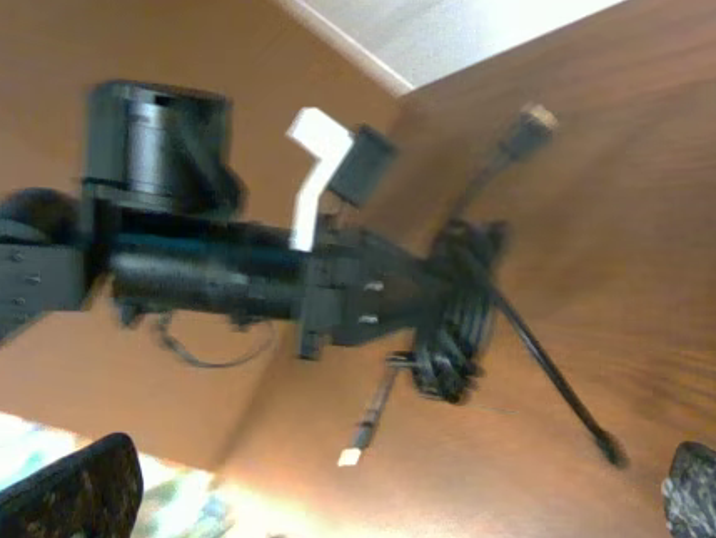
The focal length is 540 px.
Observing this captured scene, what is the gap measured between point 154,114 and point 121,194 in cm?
4.6

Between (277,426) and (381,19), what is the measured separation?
2.150 feet

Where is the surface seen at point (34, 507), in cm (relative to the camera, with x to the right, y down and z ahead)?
(-4.1, 3.0, 7.2)

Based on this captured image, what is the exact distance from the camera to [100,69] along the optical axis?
87.5cm

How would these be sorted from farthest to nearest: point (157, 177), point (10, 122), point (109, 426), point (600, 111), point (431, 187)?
point (109, 426), point (10, 122), point (431, 187), point (600, 111), point (157, 177)

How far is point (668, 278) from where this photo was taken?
0.37m

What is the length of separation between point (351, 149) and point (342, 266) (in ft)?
0.20

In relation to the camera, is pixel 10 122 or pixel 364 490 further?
pixel 10 122

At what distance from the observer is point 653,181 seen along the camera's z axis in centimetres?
41.9

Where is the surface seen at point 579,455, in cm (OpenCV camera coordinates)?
(15.4, 12.9, 36.1)

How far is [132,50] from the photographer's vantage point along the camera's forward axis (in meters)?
0.89

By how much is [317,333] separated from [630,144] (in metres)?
0.34

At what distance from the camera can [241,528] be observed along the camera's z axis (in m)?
0.76

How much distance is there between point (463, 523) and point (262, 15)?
87.8 centimetres

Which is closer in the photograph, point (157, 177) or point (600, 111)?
point (157, 177)

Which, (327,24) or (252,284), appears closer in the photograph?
(252,284)

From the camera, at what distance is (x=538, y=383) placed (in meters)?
0.42

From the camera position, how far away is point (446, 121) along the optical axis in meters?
0.82

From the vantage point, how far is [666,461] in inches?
12.14

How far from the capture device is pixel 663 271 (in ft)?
1.22

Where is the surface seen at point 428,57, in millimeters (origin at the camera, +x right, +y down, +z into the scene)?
(118, -351, 896)

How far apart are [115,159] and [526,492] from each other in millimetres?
344

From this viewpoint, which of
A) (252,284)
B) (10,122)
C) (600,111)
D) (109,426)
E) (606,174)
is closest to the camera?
(252,284)
